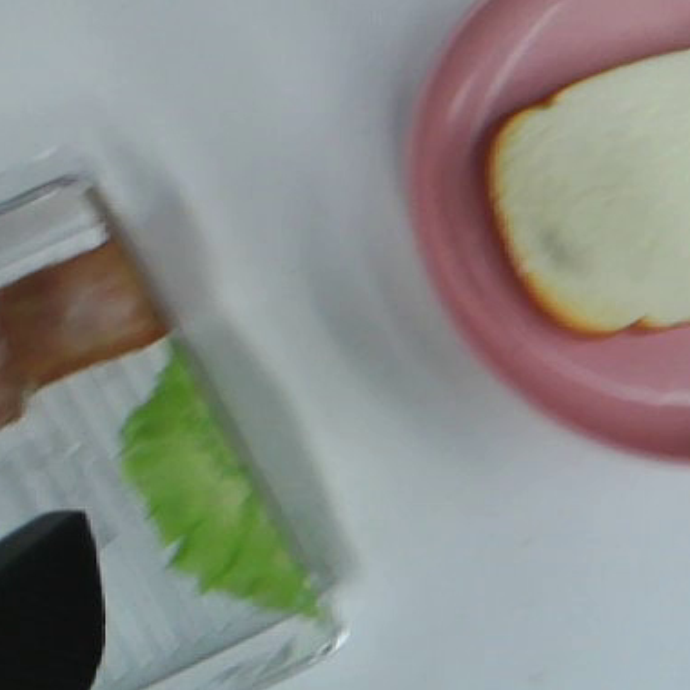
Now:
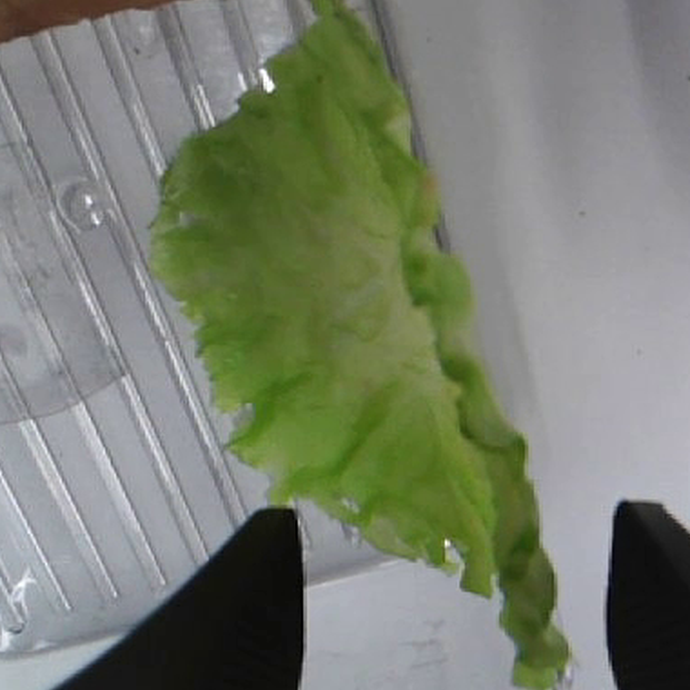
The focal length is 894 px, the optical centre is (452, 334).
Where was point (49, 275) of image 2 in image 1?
[69, 493]
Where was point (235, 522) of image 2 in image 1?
[187, 613]
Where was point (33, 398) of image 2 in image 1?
hidden
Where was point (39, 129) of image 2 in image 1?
[62, 424]
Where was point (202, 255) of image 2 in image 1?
[143, 466]
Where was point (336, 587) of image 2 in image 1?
[244, 647]
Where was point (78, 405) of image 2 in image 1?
hidden
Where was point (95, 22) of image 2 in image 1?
[84, 370]
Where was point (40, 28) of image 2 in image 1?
[60, 377]
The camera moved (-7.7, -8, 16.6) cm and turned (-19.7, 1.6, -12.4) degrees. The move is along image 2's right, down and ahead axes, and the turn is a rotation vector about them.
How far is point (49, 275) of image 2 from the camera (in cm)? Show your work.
In image 1: (69, 493)
Lens distortion: small
Without the rotation = (69, 493) rotated by (19.7, -1.6, 12.4) degrees = (41, 93)
Parallax in y = 93 - 275 = -182 px
Pixels from centre = 93 - 334 = -241 px
Depth = (focal length * move down - pixels from centre * move ahead) / parallax = (894 * (-8) - (-241) * 16.6) / (-182) = (-7152 - (-4000.6)) / (-182) = -3151.4 / (-182) = 17.3 cm
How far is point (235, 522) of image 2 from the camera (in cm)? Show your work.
In image 1: (187, 613)
Lens distortion: small
Without the rotation = (187, 613) rotated by (19.7, -1.6, 12.4) degrees = (150, 237)
Parallax in y = 237 - 522 = -285 px
Pixels from centre = 237 - 334 = -97 px
Depth = (focal length * move down - pixels from centre * move ahead) / parallax = (894 * (-8) - (-97) * 16.6) / (-285) = (-7152 - (-1610.2)) / (-285) = -5541.8 / (-285) = 19.4 cm
